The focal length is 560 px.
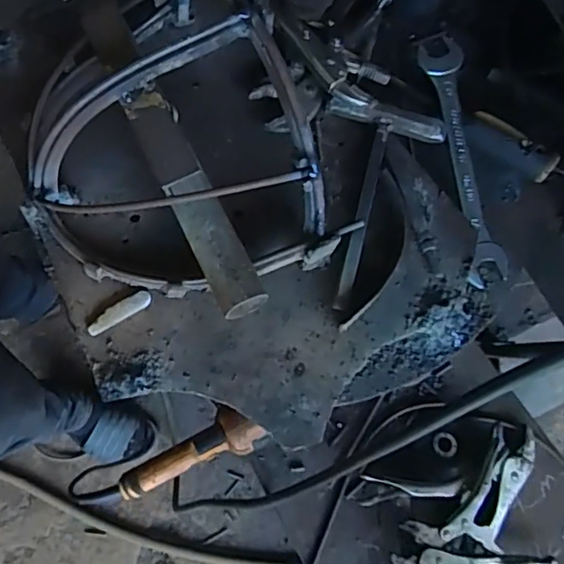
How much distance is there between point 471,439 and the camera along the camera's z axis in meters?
0.70

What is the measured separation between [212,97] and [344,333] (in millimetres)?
223

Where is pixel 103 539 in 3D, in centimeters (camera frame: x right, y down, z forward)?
(-34.6, 49.1, 108.7)

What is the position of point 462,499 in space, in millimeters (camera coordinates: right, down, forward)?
(193, 234, 656)

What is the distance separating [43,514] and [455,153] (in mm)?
1036

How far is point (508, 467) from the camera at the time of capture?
2.247 ft

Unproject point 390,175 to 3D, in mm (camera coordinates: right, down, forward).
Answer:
(83, -84, 440)

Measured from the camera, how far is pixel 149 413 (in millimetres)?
1157

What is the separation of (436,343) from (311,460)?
312mm

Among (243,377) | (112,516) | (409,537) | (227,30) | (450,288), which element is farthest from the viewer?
(112,516)

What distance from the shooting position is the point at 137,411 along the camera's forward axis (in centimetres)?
116.3

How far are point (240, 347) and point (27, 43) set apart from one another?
32.0cm

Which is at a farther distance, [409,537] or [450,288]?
[409,537]

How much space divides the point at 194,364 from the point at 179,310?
4.0cm

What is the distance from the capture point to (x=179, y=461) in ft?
2.07

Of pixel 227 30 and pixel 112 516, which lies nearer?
pixel 227 30

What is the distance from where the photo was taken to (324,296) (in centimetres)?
41.4

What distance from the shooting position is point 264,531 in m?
1.13

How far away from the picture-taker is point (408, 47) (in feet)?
1.73

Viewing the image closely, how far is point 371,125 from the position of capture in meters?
0.46

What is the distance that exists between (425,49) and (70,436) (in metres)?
1.00

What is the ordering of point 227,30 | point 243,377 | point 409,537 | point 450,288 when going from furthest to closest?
point 409,537 → point 450,288 → point 243,377 → point 227,30

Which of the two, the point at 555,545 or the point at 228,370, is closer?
the point at 228,370
